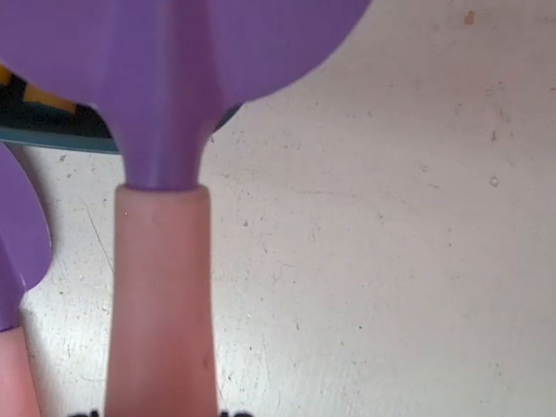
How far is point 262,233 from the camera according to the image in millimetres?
261

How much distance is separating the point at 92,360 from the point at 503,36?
0.27m

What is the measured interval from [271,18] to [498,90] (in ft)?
0.69

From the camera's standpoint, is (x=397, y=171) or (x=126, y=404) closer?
(x=126, y=404)

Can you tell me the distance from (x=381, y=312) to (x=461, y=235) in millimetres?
55

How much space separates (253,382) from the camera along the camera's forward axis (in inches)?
10.68

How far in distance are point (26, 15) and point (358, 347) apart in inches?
9.49

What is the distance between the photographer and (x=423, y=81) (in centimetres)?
26.4

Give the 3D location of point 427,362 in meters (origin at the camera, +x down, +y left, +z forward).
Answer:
(0.074, -0.074, 0.283)

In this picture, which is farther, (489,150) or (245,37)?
(489,150)

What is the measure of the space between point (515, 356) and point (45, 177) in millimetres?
264

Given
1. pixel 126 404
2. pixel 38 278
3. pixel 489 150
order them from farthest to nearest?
pixel 489 150, pixel 38 278, pixel 126 404

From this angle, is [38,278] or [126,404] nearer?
[126,404]

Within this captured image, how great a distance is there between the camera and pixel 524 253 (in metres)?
0.28

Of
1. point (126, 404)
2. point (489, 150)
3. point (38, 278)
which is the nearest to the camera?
point (126, 404)

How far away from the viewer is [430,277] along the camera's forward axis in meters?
0.28

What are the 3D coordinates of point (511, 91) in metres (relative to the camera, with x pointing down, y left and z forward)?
(-0.057, -0.113, 0.271)

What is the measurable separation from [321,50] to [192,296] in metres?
0.05

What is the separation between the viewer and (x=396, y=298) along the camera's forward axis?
27.6 cm

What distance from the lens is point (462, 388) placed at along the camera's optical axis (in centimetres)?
28.8

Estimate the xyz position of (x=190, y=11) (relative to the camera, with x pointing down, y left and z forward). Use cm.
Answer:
(-3.2, 1.5, 8.0)

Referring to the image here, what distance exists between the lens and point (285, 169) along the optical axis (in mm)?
259

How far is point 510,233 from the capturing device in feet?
0.92
